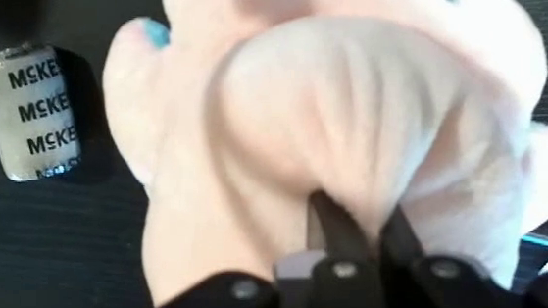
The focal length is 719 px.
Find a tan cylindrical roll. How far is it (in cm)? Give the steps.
Pixel: (29, 113)
Opposite edges: (14, 47), (49, 177)
Size in the image = sqrt((49 - 14)^2 + (177 - 47)^2) = 135 px
Physical size ≈ 8.4 cm
Depth = focal length * physical size / size in the image = 719 * 8.4 / 135 = 44.7 cm
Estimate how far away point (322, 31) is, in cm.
16.9
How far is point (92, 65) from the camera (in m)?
0.479
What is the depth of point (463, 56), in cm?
18.1
